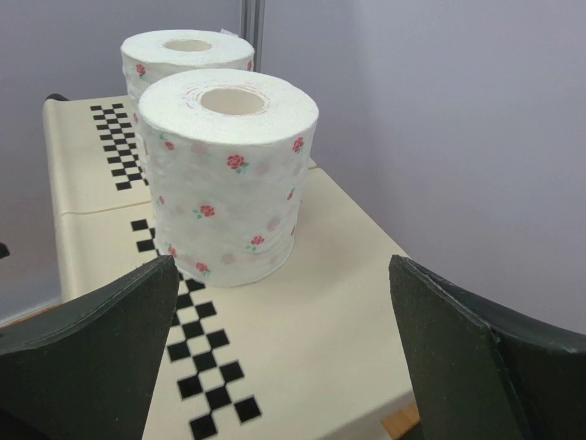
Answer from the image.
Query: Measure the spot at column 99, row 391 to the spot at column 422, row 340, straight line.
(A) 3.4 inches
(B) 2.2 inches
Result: (A) 3.4 inches
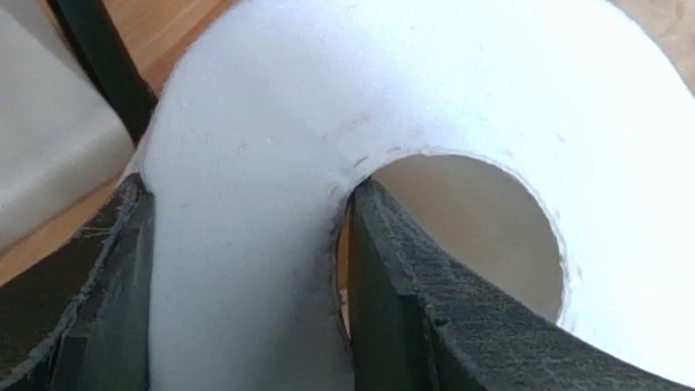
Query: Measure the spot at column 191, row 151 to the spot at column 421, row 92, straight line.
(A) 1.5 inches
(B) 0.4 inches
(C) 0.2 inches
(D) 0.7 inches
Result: (A) 1.5 inches
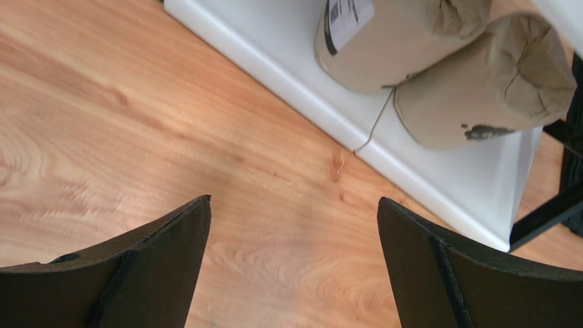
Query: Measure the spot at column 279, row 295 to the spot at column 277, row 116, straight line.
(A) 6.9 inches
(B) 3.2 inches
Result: (A) 6.9 inches
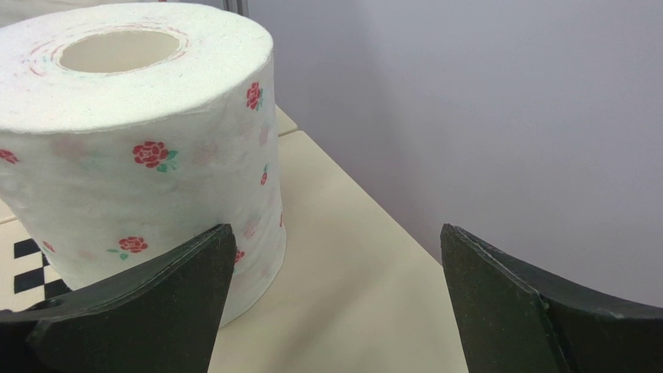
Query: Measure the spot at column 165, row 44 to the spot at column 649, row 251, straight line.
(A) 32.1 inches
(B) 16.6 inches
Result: (B) 16.6 inches
